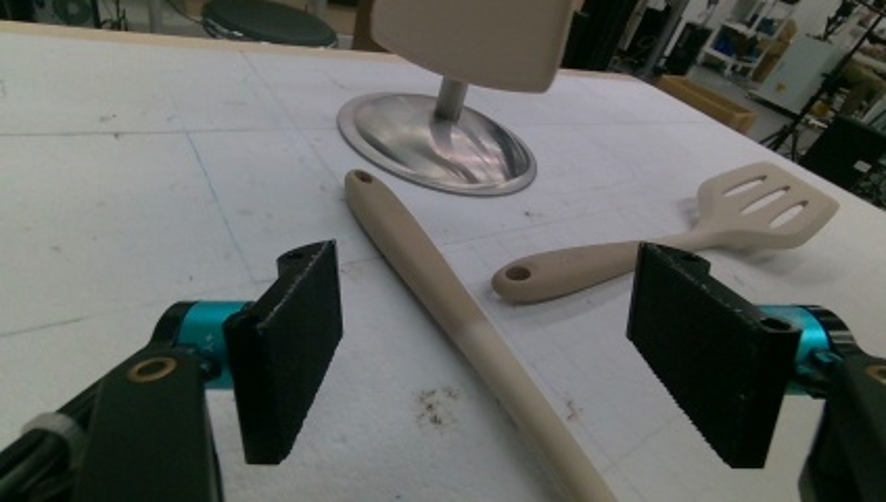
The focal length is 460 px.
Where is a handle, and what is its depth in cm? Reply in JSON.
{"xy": [391, 226], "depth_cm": 21.1}
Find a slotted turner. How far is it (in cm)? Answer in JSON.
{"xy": [763, 210], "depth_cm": 32.8}
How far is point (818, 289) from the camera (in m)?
0.32
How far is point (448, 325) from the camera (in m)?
0.18
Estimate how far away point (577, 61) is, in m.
2.47
